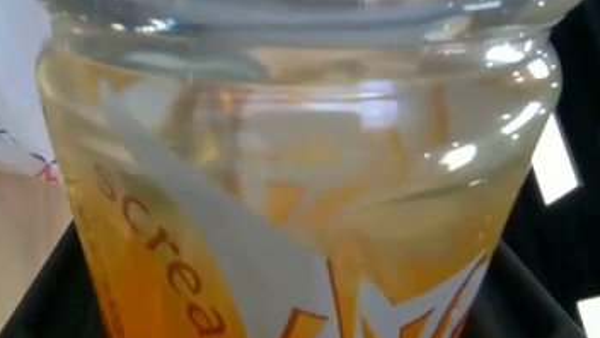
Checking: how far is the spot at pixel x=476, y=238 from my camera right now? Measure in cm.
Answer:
7.3 centimetres
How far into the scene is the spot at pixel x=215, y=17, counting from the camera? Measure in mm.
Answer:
64 millimetres
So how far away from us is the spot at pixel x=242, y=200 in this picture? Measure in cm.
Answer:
6.3 centimetres
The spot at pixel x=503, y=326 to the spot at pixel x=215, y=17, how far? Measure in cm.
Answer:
5.8 centimetres
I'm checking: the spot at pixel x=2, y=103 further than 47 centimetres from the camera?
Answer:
no
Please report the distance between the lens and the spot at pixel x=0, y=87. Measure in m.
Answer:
0.195 metres
